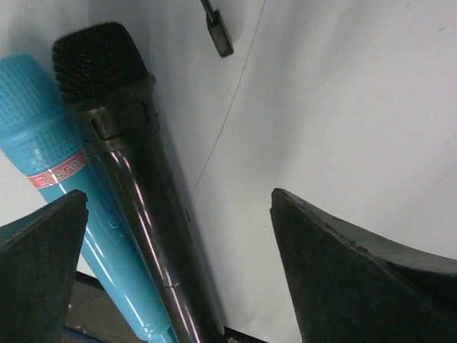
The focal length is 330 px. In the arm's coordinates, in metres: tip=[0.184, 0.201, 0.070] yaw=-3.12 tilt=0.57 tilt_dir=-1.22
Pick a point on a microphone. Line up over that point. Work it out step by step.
Microphone: at (105, 78)
Where the gripper would land: (198, 153)
Error right in the picture ~ -0.037 m
Error up in the picture ~ 0.049 m
Picture right, in the arm's axes = (cos(yaw), sin(yaw)) = (cos(-3.12), sin(-3.12)) = (-1.000, -0.022)
Picture up, in the arm's axes = (-sin(yaw), cos(yaw)) = (0.022, -1.000)
Move = error right * picture right + error up * picture up = -0.037 * (-1.000, -0.022) + 0.049 * (0.022, -1.000) = (0.038, -0.048) m
New position = tip + move = (0.184, 0.201) + (0.038, -0.048) = (0.222, 0.153) m
Distance to move = sqrt(0.038**2 + (-0.048)**2) = 0.061 m
Lined up before moving (within 0.02 m)? 0.061 >= 0.02, so no
